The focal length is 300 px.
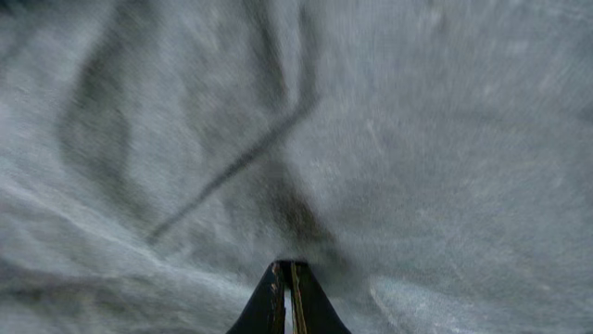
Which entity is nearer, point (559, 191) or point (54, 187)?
point (559, 191)

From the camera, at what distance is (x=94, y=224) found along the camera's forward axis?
0.13 metres

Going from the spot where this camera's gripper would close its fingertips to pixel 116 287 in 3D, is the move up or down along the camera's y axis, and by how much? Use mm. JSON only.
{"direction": "down", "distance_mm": 22}

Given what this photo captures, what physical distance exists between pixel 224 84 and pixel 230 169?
3.0 centimetres

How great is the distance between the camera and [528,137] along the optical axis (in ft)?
0.27

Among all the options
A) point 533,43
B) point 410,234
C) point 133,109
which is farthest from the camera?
point 133,109

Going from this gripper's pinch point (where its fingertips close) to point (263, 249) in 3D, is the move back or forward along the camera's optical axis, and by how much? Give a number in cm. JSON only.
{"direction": "forward", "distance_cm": 1.9}

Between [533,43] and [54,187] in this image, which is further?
[54,187]

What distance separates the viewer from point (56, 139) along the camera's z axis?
13.0cm

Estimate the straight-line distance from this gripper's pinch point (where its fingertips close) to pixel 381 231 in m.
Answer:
0.03

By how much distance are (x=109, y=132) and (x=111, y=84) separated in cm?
1.9

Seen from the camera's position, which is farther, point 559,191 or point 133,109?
point 133,109

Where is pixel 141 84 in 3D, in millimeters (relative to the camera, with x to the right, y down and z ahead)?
(-60, -32, 118)

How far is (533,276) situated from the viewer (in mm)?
92

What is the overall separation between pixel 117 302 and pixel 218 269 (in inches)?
2.42

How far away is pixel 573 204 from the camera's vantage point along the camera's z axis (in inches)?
3.31

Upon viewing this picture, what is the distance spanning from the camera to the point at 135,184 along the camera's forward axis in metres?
0.12

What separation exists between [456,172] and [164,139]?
0.344 feet

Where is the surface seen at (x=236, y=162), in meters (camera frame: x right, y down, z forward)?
(-0.021, -0.001, 0.109)

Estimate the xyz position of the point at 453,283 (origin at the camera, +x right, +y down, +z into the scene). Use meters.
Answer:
(0.053, 0.039, 0.099)

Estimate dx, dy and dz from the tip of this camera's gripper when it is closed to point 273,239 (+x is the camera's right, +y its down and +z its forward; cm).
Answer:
(-0.7, -0.7, 1.7)

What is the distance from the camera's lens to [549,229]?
87 mm

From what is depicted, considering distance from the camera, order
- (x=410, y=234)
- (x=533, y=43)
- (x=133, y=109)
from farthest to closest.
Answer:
(x=133, y=109) > (x=410, y=234) > (x=533, y=43)

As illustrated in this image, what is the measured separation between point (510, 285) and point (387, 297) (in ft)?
0.12

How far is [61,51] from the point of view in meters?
0.12

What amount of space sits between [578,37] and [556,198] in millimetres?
43

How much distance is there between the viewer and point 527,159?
3.33 inches
